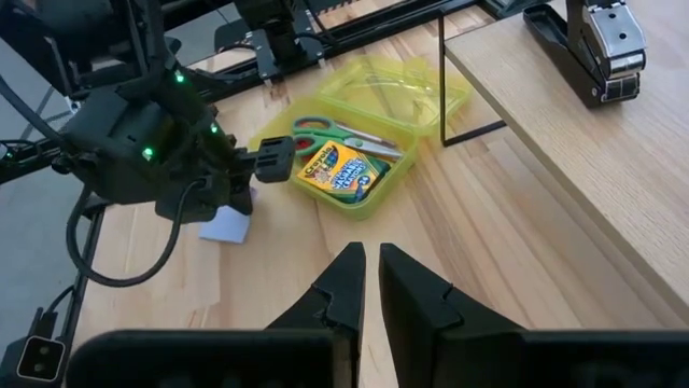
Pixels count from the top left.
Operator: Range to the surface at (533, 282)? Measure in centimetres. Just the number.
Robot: 34.3
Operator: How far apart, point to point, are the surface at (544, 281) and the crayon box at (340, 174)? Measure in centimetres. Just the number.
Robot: 25.2
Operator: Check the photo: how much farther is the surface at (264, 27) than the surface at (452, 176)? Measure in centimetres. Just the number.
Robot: 17.4
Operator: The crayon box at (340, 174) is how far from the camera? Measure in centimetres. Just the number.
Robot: 43.7
